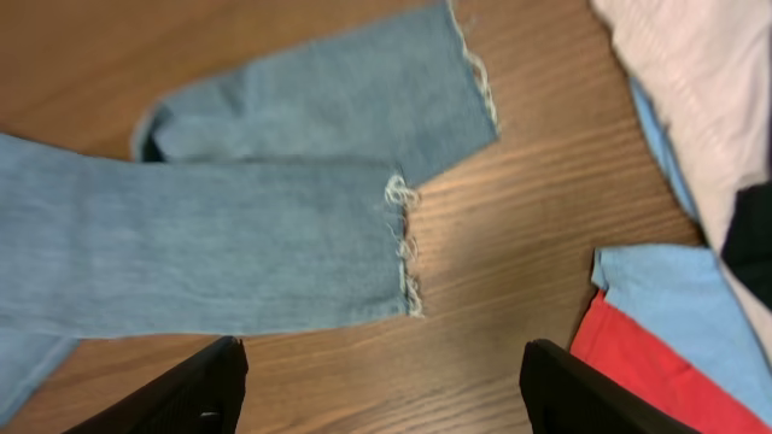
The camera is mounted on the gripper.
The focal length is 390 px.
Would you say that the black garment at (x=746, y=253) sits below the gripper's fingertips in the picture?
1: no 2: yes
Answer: 1
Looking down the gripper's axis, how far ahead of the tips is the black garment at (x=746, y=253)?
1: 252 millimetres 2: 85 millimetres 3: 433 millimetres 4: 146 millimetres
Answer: 4
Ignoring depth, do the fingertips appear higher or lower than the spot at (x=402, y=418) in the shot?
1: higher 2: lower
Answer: 1
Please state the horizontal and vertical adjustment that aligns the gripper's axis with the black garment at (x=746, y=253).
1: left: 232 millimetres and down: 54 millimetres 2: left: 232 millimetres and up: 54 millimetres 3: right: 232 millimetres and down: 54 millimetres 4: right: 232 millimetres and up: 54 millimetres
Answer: 3
